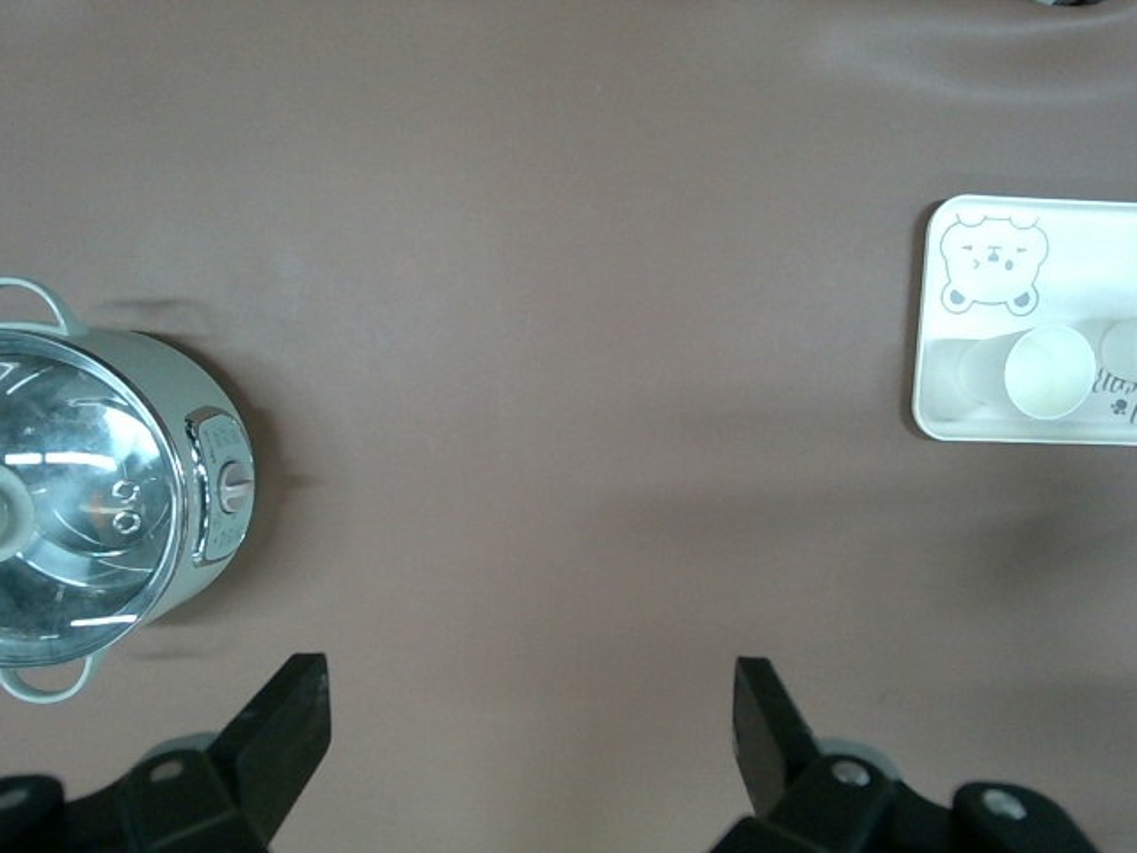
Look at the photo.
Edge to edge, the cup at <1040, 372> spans 0.07 m.
